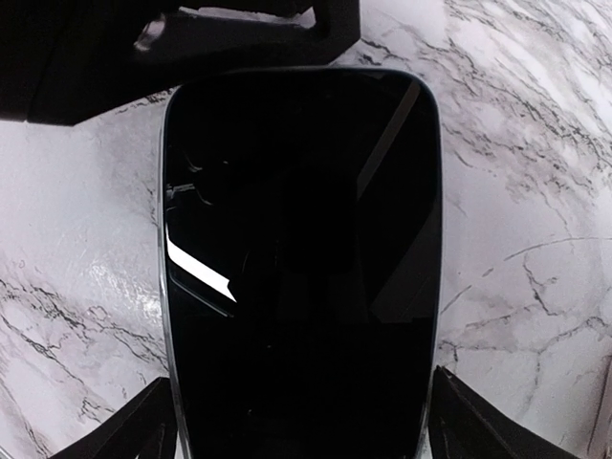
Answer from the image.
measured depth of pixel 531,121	9.8 cm.
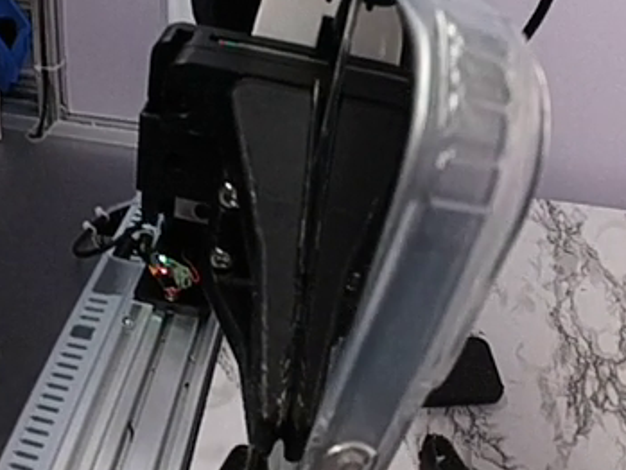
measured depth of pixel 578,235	68.7 cm.
